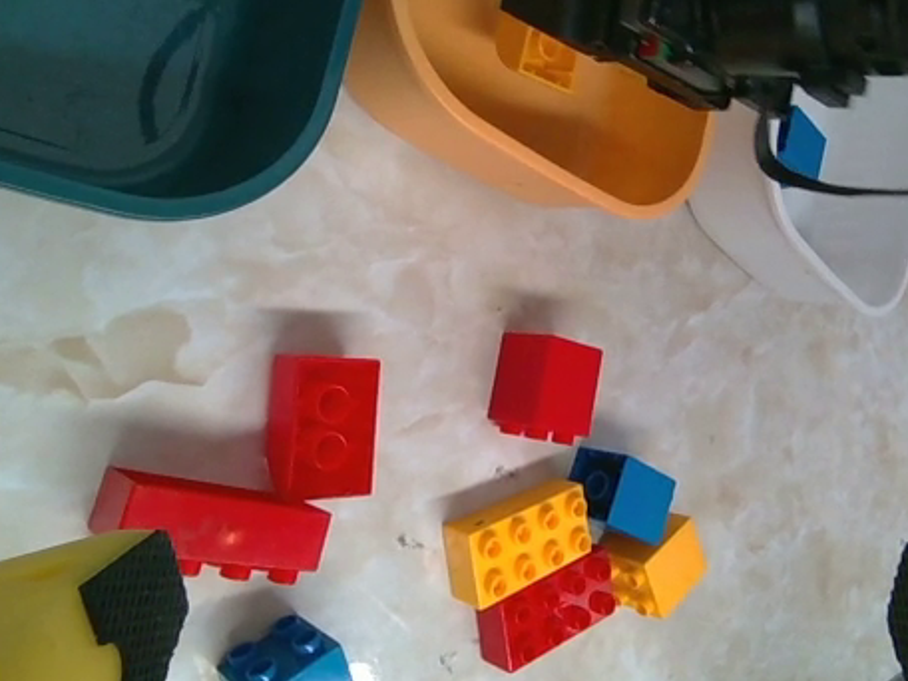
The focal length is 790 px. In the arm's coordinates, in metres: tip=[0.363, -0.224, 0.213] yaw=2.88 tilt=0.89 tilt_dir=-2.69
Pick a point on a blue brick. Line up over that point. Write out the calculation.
Blue brick: at (626, 496)
Where the gripper would land: (92, 433)
Gap right in the picture ≈ 0.208 m
Gap up in the picture ≈ -0.038 m
Picture right, in the arm's axes = (cos(yaw), sin(yaw)) = (cos(2.88), sin(2.88)) = (-0.966, 0.259)
Picture up, in the arm's axes = (-sin(yaw), cos(yaw)) = (-0.259, -0.966)
Move = gap right × picture right + gap up × picture up = 0.208 × (-0.966, 0.259) + (-0.038) × (-0.259, -0.966) = (-0.191, 0.091) m
Target = tip + move = (0.363, -0.224) + (-0.191, 0.091) = (0.172, -0.133) m
Distance to move = √((-0.191)² + 0.091²) = 0.212 m
Lined up before moving (within 0.02 m)? 0.212 ≥ 0.02, so no
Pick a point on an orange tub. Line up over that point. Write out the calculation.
Orange tub: at (484, 126)
Where the gripper would land: (92, 433)
Gap right in the picture ≈ 0.094 m
Gap up in the picture ≈ 0.100 m
Picture right, in the arm's axes = (cos(yaw), sin(yaw)) = (cos(2.88), sin(2.88)) = (-0.966, 0.259)
Picture up, in the arm's axes = (-sin(yaw), cos(yaw)) = (-0.259, -0.966)
Move = gap right × picture right + gap up × picture up = 0.094 × (-0.966, 0.259) + 0.100 × (-0.259, -0.966) = (-0.117, -0.072) m
Target = tip + move = (0.363, -0.224) + (-0.117, -0.072) = (0.246, -0.296) m
Distance to move = √((-0.117)² + (-0.072)²) = 0.137 m
Lined up before moving (within 0.02 m)? 0.137 ≥ 0.02, so no
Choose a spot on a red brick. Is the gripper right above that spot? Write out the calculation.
Red brick: at (546, 618)
Where the gripper would land: (92, 433)
Gap right in the picture ≈ 0.172 m
Gap up in the picture ≈ -0.086 m
Picture right, in the arm's axes = (cos(yaw), sin(yaw)) = (cos(2.88), sin(2.88)) = (-0.966, 0.259)
Picture up, in the arm's axes = (-sin(yaw), cos(yaw)) = (-0.259, -0.966)
Move = gap right × picture right + gap up × picture up = 0.172 × (-0.966, 0.259) + (-0.086) × (-0.259, -0.966) = (-0.144, 0.128) m
Target = tip + move = (0.363, -0.224) + (-0.144, 0.128) = (0.219, -0.096) m
Distance to move = √((-0.144)² + 0.128²) = 0.193 m
Lined up (within 0.02 m)? 0.193 ≥ 0.02, so no
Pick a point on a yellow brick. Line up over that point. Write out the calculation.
Yellow brick: at (524, 536)
Where the gripper would land: (92, 433)
Gap right in the picture ≈ 0.158 m
Gap up in the picture ≈ -0.050 m
Picture right, in the arm's axes = (cos(yaw), sin(yaw)) = (cos(2.88), sin(2.88)) = (-0.966, 0.259)
Picture up, in the arm's axes = (-sin(yaw), cos(yaw)) = (-0.259, -0.966)
Move = gap right × picture right + gap up × picture up = 0.158 × (-0.966, 0.259) + (-0.050) × (-0.259, -0.966) = (-0.140, 0.089) m
Target = tip + move = (0.363, -0.224) + (-0.140, 0.089) = (0.223, -0.135) m
Distance to move = √((-0.140)² + 0.089²) = 0.166 m
Lined up before moving (within 0.02 m)? 0.166 ≥ 0.02, so no
